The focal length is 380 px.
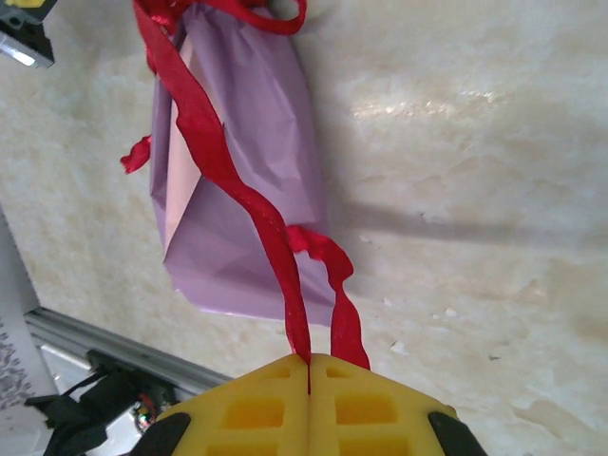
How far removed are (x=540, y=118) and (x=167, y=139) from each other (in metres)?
0.23

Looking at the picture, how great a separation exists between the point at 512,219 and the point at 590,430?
157 millimetres

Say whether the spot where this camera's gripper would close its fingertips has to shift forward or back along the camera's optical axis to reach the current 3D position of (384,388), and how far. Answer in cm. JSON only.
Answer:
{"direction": "back", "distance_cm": 2.1}

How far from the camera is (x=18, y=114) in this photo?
46.6 cm

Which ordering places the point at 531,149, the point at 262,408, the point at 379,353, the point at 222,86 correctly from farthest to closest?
the point at 379,353 → the point at 222,86 → the point at 531,149 → the point at 262,408

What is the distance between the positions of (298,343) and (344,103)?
7.86 inches

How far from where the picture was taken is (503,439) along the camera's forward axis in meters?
0.28

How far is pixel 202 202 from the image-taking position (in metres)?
0.25

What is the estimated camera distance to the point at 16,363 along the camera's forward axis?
718 mm

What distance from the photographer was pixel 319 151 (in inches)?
10.85

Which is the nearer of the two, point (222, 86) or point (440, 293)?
point (222, 86)

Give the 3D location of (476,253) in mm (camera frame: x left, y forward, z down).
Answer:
(-113, 245, 14)

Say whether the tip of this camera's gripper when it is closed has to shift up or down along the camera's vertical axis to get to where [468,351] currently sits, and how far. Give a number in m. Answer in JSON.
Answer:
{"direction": "down", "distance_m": 0.052}

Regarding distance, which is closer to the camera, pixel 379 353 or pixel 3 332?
pixel 379 353

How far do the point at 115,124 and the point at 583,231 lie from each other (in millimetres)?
406

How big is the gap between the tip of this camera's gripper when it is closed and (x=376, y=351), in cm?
23.9

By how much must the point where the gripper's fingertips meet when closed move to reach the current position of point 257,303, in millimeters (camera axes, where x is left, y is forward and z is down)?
(33, 172, 15)

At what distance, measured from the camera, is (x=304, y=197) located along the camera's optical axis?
0.24m

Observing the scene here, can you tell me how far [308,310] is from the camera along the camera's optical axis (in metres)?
0.27

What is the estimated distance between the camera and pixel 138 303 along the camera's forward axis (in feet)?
1.59

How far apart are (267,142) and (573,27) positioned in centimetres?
17.1

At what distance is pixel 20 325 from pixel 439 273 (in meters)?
0.81

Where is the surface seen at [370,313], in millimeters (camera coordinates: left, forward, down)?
(-54, 305, 67)

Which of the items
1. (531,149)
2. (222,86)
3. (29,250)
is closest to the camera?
(531,149)

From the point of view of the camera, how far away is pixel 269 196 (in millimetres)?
242

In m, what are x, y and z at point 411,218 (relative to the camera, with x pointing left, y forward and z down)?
(-0.074, 0.259, -0.010)

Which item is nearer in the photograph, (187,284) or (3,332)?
(187,284)
